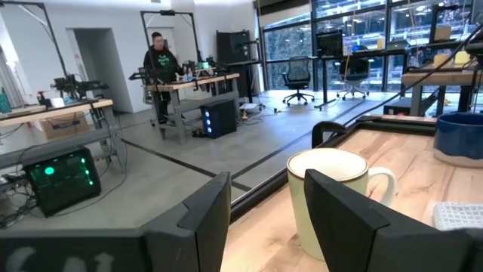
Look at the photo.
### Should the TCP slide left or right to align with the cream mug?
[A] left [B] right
B

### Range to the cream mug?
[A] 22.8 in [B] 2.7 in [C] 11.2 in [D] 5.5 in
C

